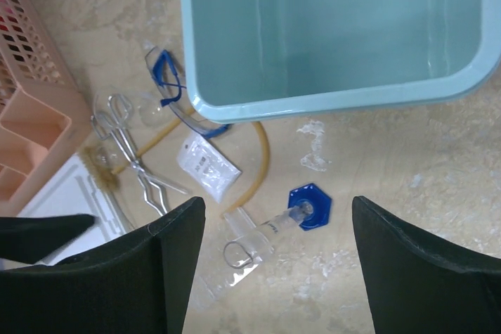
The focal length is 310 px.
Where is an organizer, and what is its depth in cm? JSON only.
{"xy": [34, 112], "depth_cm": 48.6}
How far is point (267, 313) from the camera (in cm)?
40.3
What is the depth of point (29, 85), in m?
0.444
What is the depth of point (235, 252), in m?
0.415
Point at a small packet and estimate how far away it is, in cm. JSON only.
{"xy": [204, 163], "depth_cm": 41.7}
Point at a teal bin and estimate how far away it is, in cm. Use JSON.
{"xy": [291, 55], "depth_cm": 35.5}
